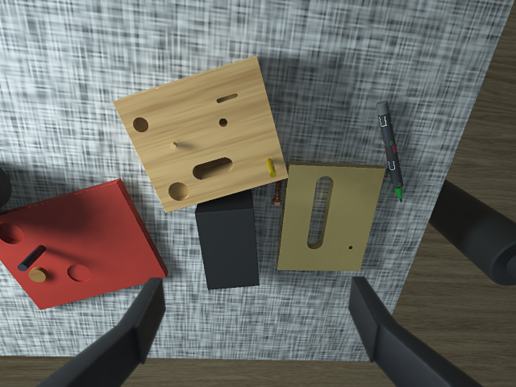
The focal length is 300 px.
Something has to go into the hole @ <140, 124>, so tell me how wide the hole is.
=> about 1.5 centimetres
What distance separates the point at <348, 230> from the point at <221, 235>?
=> about 17.7 centimetres
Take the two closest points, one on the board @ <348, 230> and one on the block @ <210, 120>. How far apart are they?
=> about 0.5 centimetres
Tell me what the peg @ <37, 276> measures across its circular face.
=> about 2.1 centimetres
